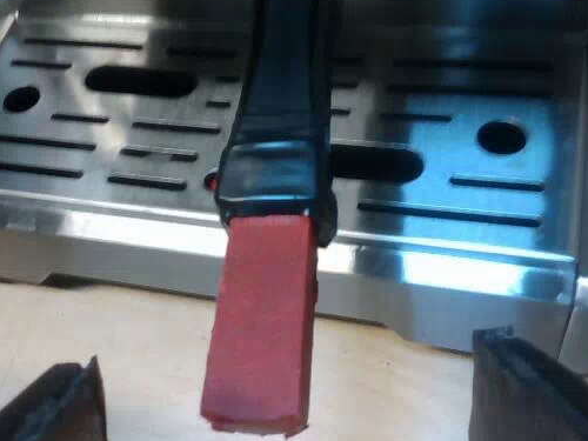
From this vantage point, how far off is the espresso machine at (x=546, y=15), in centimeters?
Approximately 31.5 centimeters.
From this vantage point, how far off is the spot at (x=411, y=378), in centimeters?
Approximately 29.8 centimeters.
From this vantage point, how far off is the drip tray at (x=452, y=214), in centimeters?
Approximately 27.4 centimeters.
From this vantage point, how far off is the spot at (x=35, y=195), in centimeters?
Approximately 30.7 centimeters.
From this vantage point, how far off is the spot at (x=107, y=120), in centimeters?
Approximately 33.0 centimeters.
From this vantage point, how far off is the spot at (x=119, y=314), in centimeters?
Approximately 33.5 centimeters.
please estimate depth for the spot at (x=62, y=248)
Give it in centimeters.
Approximately 30.2 centimeters.
